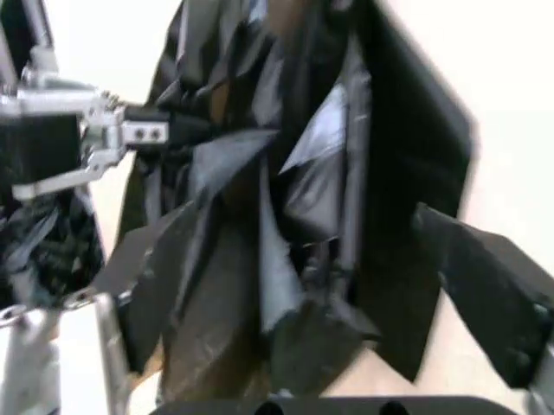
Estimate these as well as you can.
(1) Quick one: depth of the point at x=434, y=121? (in cm)
Solution: 27.9
(2) nearer the camera? the point at x=497, y=128 or the point at x=44, y=265
Solution: point at x=497, y=128
(3) What's the depth of the point at x=390, y=126 in this frame? (in cm)
Solution: 29.7
(4) Estimate the distance between the camera and the point at x=494, y=219. (in cm)
Solution: 31.1
(5) Where along the depth axis is the point at x=506, y=192, counting from the camera? (in cm)
Solution: 29.9
(6) Estimate how far the point at x=497, y=128 lies from the point at x=434, y=121 in the physical scene. (in cm)
Solution: 7.2
